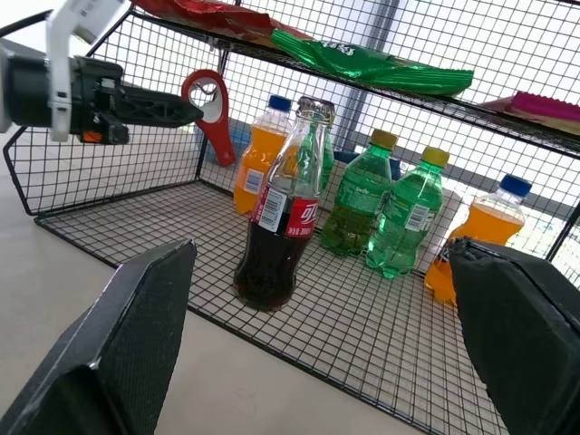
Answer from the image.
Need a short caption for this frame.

Gripper facing drinks on a wire shelf

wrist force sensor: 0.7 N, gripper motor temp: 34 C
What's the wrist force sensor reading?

The wrist force sensor reads 0.7 N.

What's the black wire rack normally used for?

It's normally used for storing or displaying items such as drinks and snacks.

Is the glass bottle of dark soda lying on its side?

No, it's upright.

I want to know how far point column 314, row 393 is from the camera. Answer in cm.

23.6 centimeters

